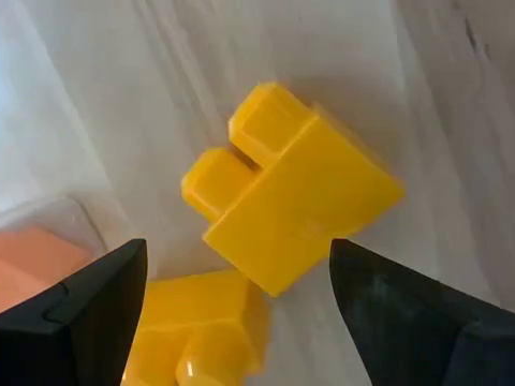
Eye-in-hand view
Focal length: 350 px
Tell me how much farther the gripper must advance to line up with the small orange plastic block located at (285, 204). -> 0.4 inches
lateral/vertical alignment correction for the small orange plastic block located at (285, 204) -> 0.6 inches right, 0.5 inches up
